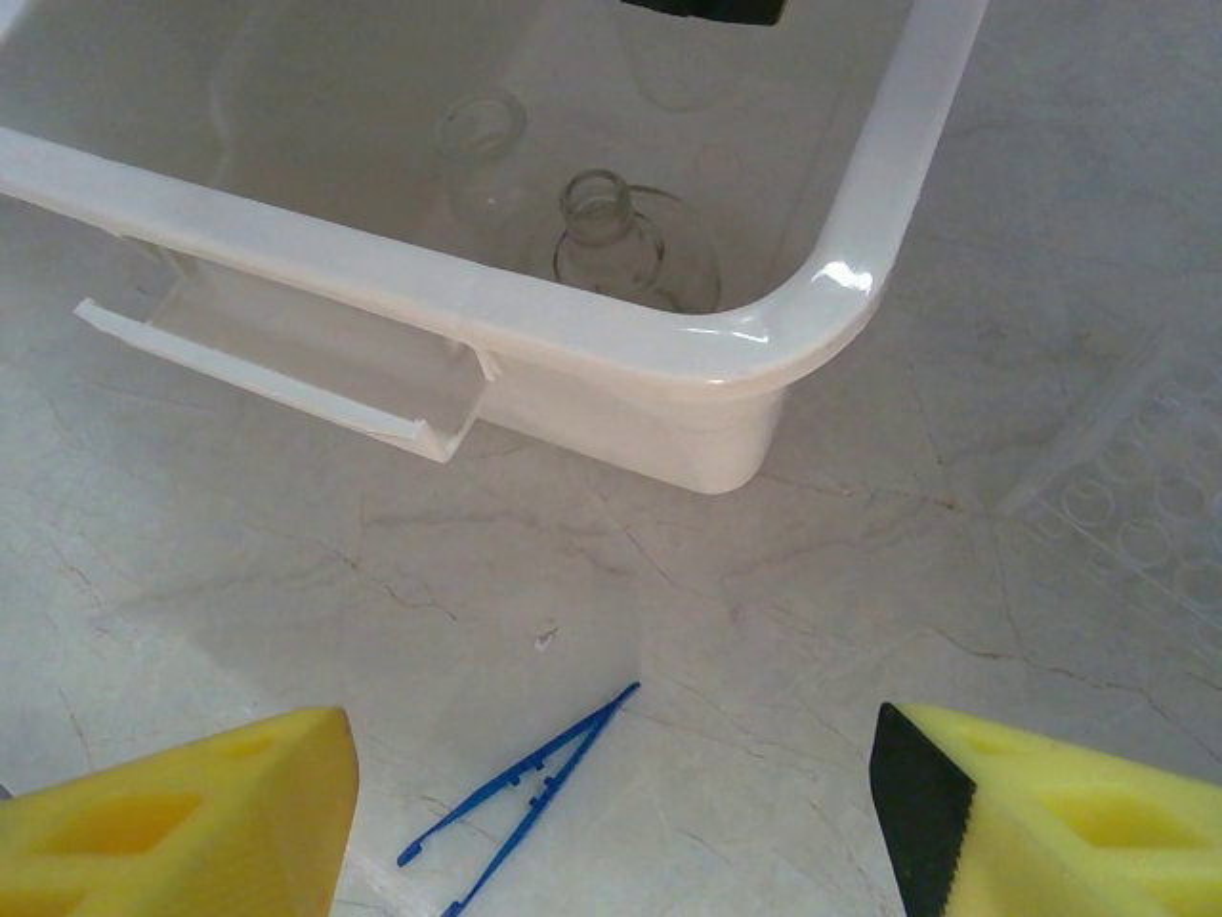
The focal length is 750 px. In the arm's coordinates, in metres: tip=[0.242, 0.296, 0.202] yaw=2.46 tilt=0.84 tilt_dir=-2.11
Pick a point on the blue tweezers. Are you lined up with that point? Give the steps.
Blue tweezers: pixel (592, 726)
Where the gripper would land, going straight down: (698, 747)
Gap right in the picture ~ -0.038 m
Gap up in the picture ~ 0.008 m
Picture right, in the arm's axes = (cos(yaw), sin(yaw)) = (cos(2.46), sin(2.46)) = (-0.777, 0.630)
Picture up, in the arm's axes = (-sin(yaw), cos(yaw)) = (-0.630, -0.777)
Move = gap right * picture right + gap up * picture up = -0.038 * (-0.777, 0.630) + 0.008 * (-0.630, -0.777) = (0.024, -0.030) m
Target = tip + move = (0.242, 0.296) + (0.024, -0.030) = (0.266, 0.266) m
Distance to move = sqrt(0.024**2 + (-0.030)**2) = 0.038 m
Lined up (within 0.02 m)? 0.038 >= 0.02, so no
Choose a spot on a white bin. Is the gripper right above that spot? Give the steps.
White bin: pixel (239, 134)
Where the gripper would land, going straight down: (698, 747)
Gap right in the picture ~ -0.139 m
Gap up in the picture ~ 0.199 m
Picture right, in the arm's axes = (cos(yaw), sin(yaw)) = (cos(2.46), sin(2.46)) = (-0.777, 0.630)
Picture up, in the arm's axes = (-sin(yaw), cos(yaw)) = (-0.630, -0.777)
Move = gap right * picture right + gap up * picture up = -0.139 * (-0.777, 0.630) + 0.199 * (-0.630, -0.777) = (-0.017, -0.242) m
Target = tip + move = (0.242, 0.296) + (-0.017, -0.242) = (0.225, 0.054) m
Distance to move = sqrt((-0.017)**2 + (-0.242)**2) = 0.243 m
Lined up (within 0.02 m)? 0.243 >= 0.02, so no
